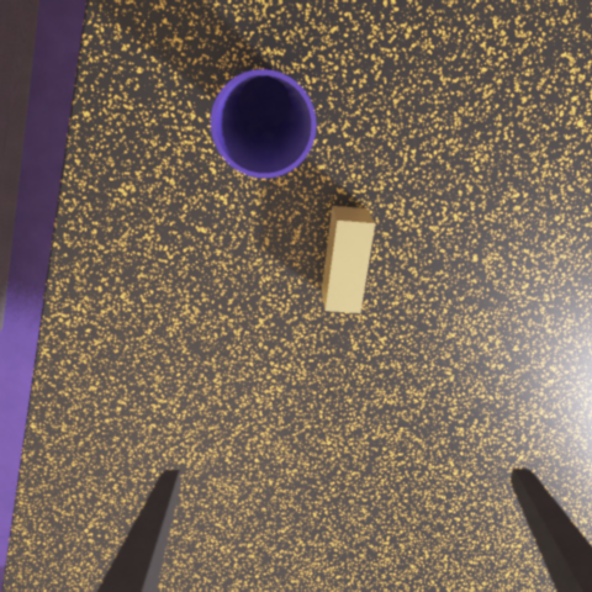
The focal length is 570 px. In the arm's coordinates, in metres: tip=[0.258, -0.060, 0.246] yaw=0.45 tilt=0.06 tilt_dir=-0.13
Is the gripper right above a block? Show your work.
Block: pixel (347, 259)
Spot straight below the gripper: (293, 163)
Gap right in the picture ≈ 0.050 m
Gap up in the picture ≈ -0.100 m
Picture right, in the arm's axes = (cos(yaw), sin(yaw)) = (cos(0.45), sin(0.45)) = (0.900, 0.435)
Picture up, in the arm's axes = (-sin(yaw), cos(yaw)) = (-0.435, 0.900)
Move = gap right · picture right + gap up · picture up = 0.050 · (0.900, 0.435) + (-0.100) · (-0.435, 0.900) = (0.089, -0.068) m
Target = tip + move = (0.258, -0.060) + (0.089, -0.068) = (0.347, -0.128) m
Length of the move = √(0.089² + (-0.068)²) = 0.112 m
Lined up (within 0.02 m)? 0.112 ≥ 0.02, so no
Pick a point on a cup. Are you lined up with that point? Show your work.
Cup: pixel (263, 123)
Spot straight below the gripper: (293, 163)
Gap right in the picture ≈ -0.021 m
Gap up in the picture ≈ 0.008 m
Picture right, in the arm's axes = (cos(yaw), sin(yaw)) = (cos(0.45), sin(0.45)) = (0.900, 0.435)
Picture up, in the arm's axes = (-sin(yaw), cos(yaw)) = (-0.435, 0.900)
Move = gap right · picture right + gap up · picture up = -0.021 · (0.900, 0.435) + 0.008 · (-0.435, 0.900) = (-0.022, -0.002) m
Target = tip + move = (0.258, -0.060) + (-0.022, -0.002) = (0.236, -0.062) m
Length of the move = √((-0.022)² + (-0.002)²) = 0.022 m
Lined up (within 0.02 m)? 0.022 ≥ 0.02, so no
